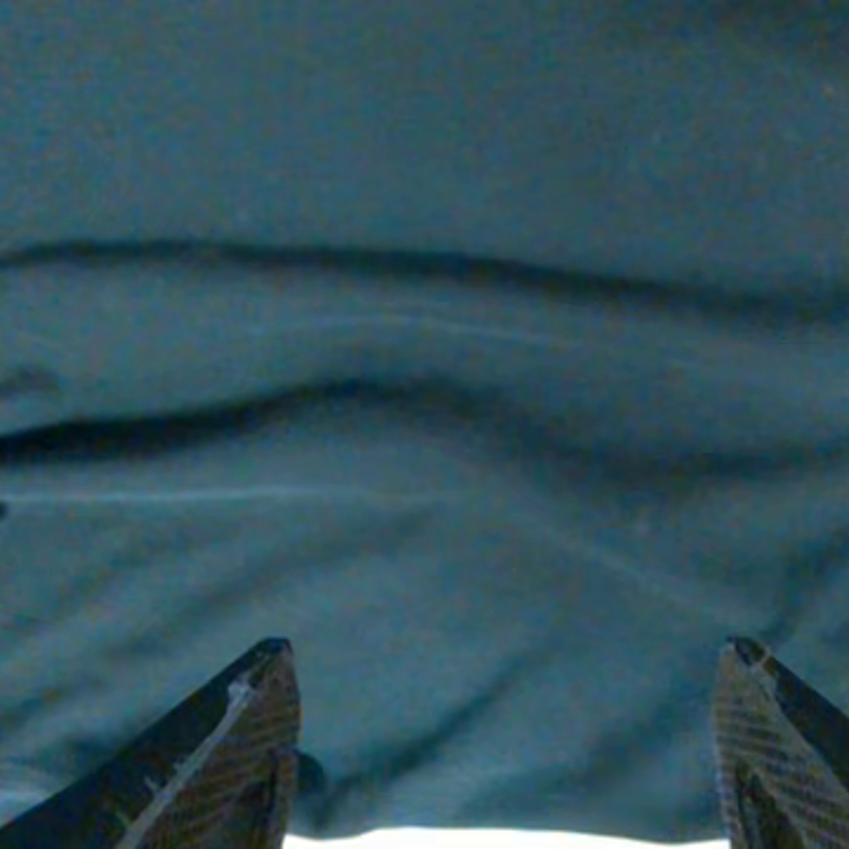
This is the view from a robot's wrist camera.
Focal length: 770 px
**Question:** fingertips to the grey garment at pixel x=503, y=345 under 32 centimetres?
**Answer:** yes

